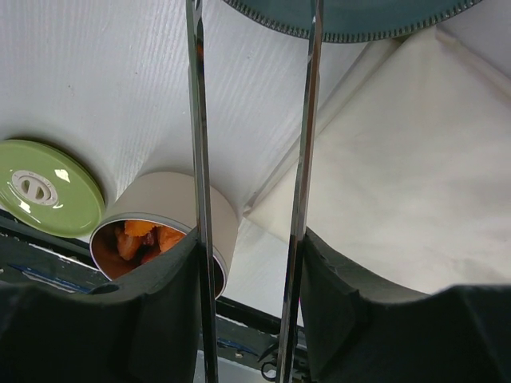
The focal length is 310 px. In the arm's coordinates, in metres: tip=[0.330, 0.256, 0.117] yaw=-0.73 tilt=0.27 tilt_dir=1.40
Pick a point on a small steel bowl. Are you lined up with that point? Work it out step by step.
Small steel bowl: pixel (164, 215)
Going straight down, the gripper lands at: (273, 128)
Offset right in the image: about -0.070 m
Offset up in the image: about -0.044 m
Image right, in the arm's axes = (cos(yaw), sin(yaw)) = (cos(-0.73), sin(-0.73)) = (0.745, -0.667)
Image up, in the arm's axes = (-sin(yaw), cos(yaw)) = (0.667, 0.745)
Move = offset right * image right + offset up * image up = -0.070 * (0.745, -0.667) + (-0.044) * (0.667, 0.745) = (-0.081, 0.014) m
New position = tip + move = (0.330, 0.256) + (-0.081, 0.014) = (0.249, 0.270) m
Distance to move = sqrt((-0.081)^2 + 0.014^2) = 0.082 m
Lined up (within 0.02 m)? 0.082 >= 0.02, so no
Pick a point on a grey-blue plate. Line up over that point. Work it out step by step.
Grey-blue plate: pixel (359, 20)
Going straight down, the gripper lands at: (273, 128)
Offset right in the image: about 0.045 m
Offset up in the image: about 0.077 m
Image right, in the arm's axes = (cos(yaw), sin(yaw)) = (cos(-0.73), sin(-0.73)) = (0.745, -0.667)
Image up, in the arm's axes = (-sin(yaw), cos(yaw)) = (0.667, 0.745)
Move = offset right * image right + offset up * image up = 0.045 * (0.745, -0.667) + 0.077 * (0.667, 0.745) = (0.085, 0.027) m
New position = tip + move = (0.330, 0.256) + (0.085, 0.027) = (0.415, 0.283) m
Distance to move = sqrt(0.085^2 + 0.027^2) = 0.089 m
Already lined up (within 0.02 m)? 0.089 >= 0.02, so no
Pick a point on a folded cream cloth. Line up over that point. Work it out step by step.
Folded cream cloth: pixel (415, 159)
Going straight down, the gripper lands at: (273, 128)
Offset right in the image: about 0.101 m
Offset up in the image: about -0.008 m
Image right, in the arm's axes = (cos(yaw), sin(yaw)) = (cos(-0.73), sin(-0.73)) = (0.745, -0.667)
Image up, in the arm's axes = (-sin(yaw), cos(yaw)) = (0.667, 0.745)
Move = offset right * image right + offset up * image up = 0.101 * (0.745, -0.667) + (-0.008) * (0.667, 0.745) = (0.070, -0.073) m
New position = tip + move = (0.330, 0.256) + (0.070, -0.073) = (0.400, 0.183) m
Distance to move = sqrt(0.070^2 + (-0.073)^2) = 0.101 m
Already lined up (within 0.02 m)? 0.101 >= 0.02, so no
